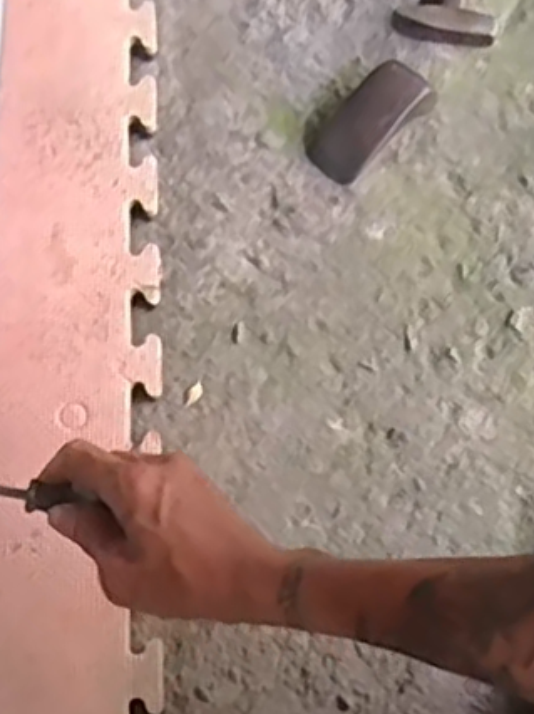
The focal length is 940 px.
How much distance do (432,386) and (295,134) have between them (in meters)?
0.261

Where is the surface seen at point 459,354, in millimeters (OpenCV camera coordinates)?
(156, -1, 760)

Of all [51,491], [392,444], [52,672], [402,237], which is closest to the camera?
[51,491]

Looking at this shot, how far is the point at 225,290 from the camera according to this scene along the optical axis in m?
0.796

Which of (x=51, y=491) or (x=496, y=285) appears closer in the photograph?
(x=51, y=491)

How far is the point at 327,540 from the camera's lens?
698mm

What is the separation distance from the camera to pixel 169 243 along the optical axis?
0.810 meters

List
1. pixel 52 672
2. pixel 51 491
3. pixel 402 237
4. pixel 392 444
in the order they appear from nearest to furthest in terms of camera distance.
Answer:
1. pixel 51 491
2. pixel 52 672
3. pixel 392 444
4. pixel 402 237

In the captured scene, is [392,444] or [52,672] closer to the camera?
[52,672]

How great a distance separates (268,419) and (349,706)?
0.227 m

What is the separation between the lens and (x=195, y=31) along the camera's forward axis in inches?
35.09

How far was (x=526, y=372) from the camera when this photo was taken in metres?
0.751

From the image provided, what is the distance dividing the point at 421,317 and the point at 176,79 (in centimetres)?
30.9

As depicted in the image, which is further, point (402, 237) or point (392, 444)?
point (402, 237)

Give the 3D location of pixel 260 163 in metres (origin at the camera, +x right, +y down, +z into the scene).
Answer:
(-0.004, -0.164, 0.838)

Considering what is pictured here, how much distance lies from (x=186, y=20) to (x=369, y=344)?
350mm

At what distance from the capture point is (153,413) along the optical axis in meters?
0.746

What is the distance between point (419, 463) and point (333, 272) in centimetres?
18.0

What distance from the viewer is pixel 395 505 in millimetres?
712

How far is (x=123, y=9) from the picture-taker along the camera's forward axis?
87.7 cm

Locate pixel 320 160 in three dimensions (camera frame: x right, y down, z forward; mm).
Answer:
(48, -168, 840)

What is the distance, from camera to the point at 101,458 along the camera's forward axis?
1.640 feet

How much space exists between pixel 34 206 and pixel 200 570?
0.434 metres
